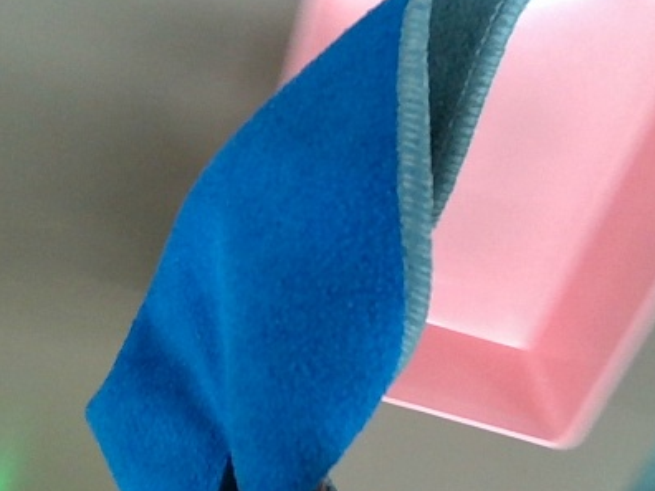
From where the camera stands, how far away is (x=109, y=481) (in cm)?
59.2

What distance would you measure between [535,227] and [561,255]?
0.031m

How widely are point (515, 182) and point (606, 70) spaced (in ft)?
0.301

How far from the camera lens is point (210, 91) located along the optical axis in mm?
436

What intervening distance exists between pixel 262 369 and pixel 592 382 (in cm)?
33.5

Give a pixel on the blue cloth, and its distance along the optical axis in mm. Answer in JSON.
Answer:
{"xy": [285, 314], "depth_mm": 137}

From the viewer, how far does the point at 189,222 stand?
164mm

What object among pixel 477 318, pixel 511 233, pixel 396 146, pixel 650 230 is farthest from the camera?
pixel 477 318

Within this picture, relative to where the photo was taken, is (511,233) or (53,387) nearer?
(511,233)

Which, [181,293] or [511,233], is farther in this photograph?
[511,233]

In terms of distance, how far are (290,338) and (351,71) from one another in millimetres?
60

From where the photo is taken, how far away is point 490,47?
154 millimetres

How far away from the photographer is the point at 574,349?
0.444 metres

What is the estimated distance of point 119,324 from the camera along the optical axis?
1.700 feet

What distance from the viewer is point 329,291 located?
13.4cm

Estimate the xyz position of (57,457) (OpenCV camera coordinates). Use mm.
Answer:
(-250, 196, 585)

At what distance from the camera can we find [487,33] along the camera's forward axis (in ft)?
0.505

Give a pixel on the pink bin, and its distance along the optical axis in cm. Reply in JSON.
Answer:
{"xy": [581, 147], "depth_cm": 43.7}

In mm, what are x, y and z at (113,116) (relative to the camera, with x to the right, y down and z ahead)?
(-150, -90, 446)
